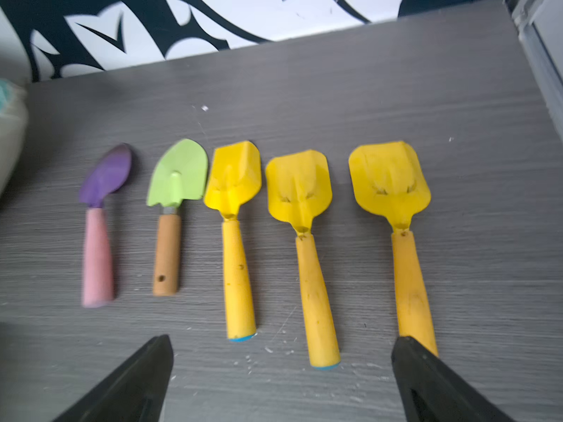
distance camera the dark grey wood-grain table at pixel 492,256
Give it in centimetres. No need to be exact. Leave out the unit.
20
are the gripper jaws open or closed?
open
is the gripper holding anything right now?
no, it's empty
Distance from camera to the purple-bladed pink-handled scoop at pixel 98,226: does it exceed 70 centimetres? Write 1 for yes and 0 for no.
0
Which is farther out, the green-bladed wooden-handled trowel at pixel 171,204 or the surface at 319,325?
green-bladed wooden-handled trowel at pixel 171,204
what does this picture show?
Five small toy garden tools, three yellow shovels plus a green trowel and a purple scoop, laid out in a row on a dark grey wood-grain surface with black gripper fingers at the bottom edge.
